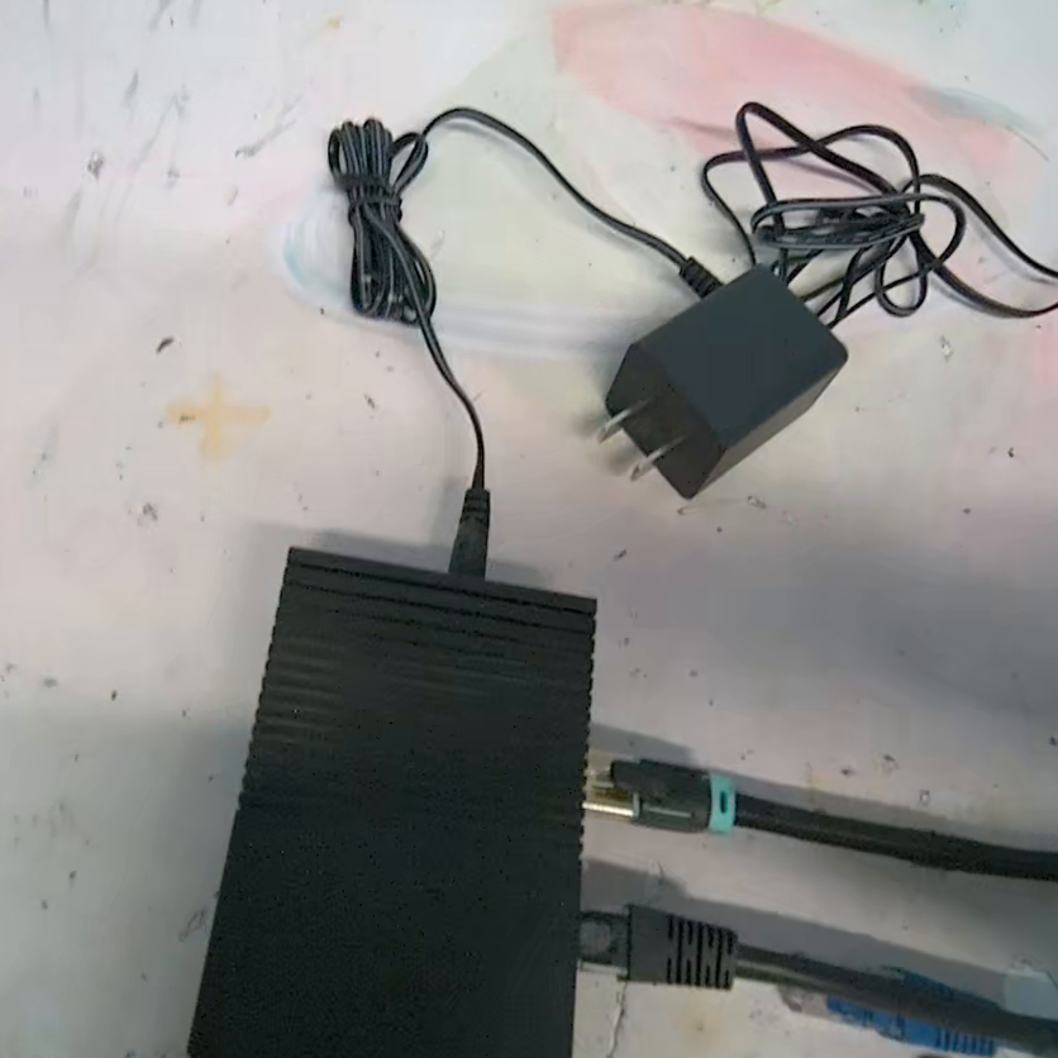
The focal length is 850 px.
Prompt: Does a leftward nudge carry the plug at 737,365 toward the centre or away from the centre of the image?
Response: toward the centre

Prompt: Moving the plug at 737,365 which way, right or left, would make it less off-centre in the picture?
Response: left

